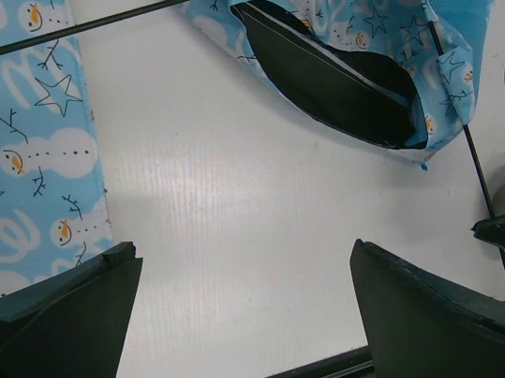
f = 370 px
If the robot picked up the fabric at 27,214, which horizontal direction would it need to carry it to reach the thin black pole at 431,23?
right

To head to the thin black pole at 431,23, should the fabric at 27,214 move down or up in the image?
up

